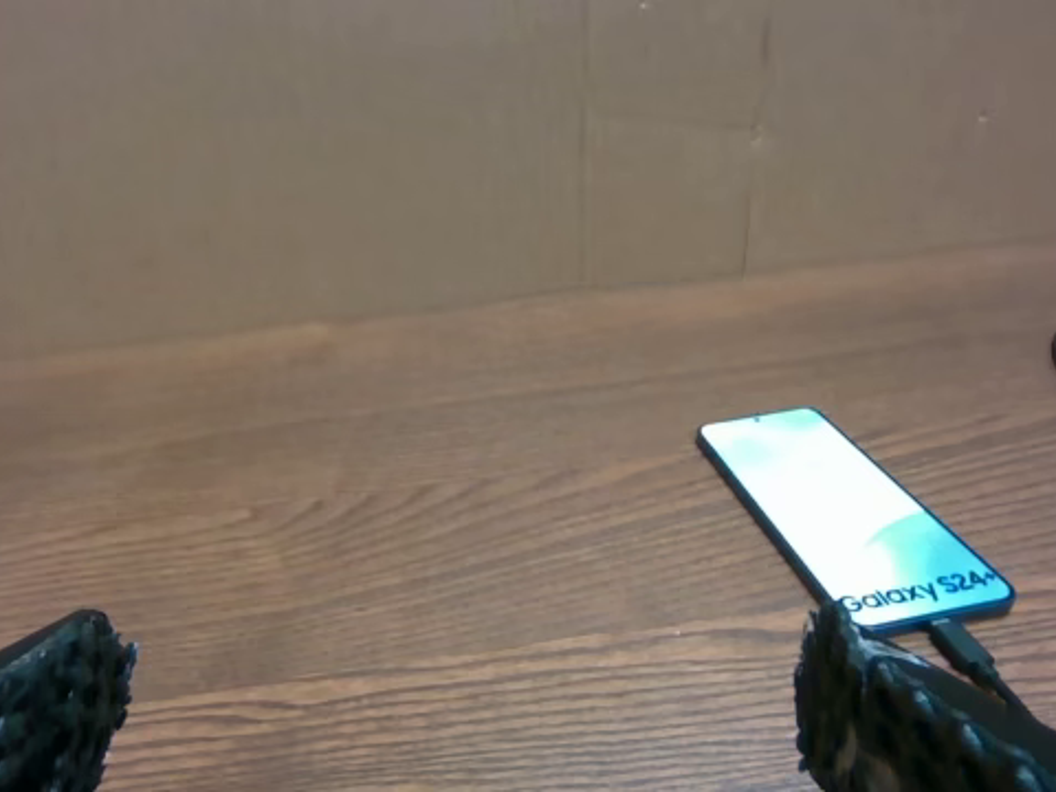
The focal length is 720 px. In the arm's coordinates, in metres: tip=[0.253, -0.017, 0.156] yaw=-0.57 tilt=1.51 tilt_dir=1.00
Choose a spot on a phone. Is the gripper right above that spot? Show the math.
Phone: pixel (876, 557)
Spot straight below the gripper: below the image
Offset right in the image ~ 0.173 m
Offset up in the image ~ 0.175 m
Image right, in the arm's axes = (cos(yaw), sin(yaw)) = (cos(-0.57), sin(-0.57)) = (0.842, -0.540)
Image up, in the arm's axes = (-sin(yaw), cos(yaw)) = (0.540, 0.842)
Move = offset right * image right + offset up * image up = 0.173 * (0.842, -0.540) + 0.175 * (0.540, 0.842) = (0.240, 0.054) m
Target = tip + move = (0.253, -0.017) + (0.240, 0.054) = (0.493, 0.037) m
Length of the move = sqrt(0.240**2 + 0.054**2) = 0.246 m
Lined up (within 0.02 m)? 0.246 >= 0.02, so no
